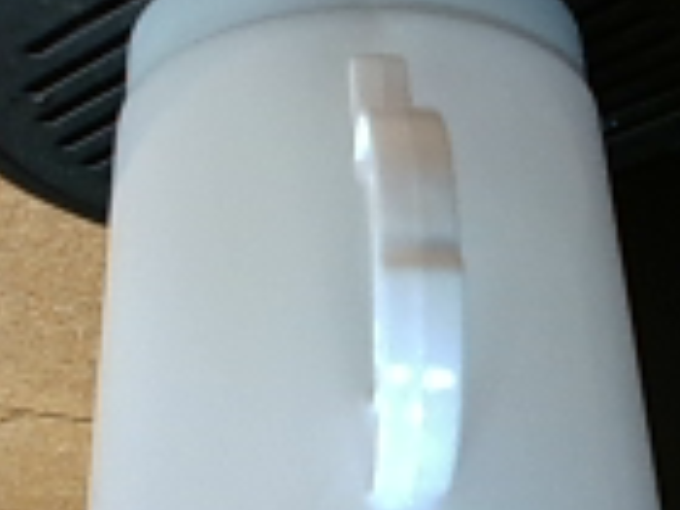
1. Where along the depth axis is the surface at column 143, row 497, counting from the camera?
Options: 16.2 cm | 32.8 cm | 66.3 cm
16.2 cm
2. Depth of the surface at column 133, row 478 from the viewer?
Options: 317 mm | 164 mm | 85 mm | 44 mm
164 mm
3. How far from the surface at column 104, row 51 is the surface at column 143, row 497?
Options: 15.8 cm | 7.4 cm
7.4 cm
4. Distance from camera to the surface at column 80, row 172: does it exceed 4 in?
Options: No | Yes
Yes
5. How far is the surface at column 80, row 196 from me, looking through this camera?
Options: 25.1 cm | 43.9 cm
25.1 cm
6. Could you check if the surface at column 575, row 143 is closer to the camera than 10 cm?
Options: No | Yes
No
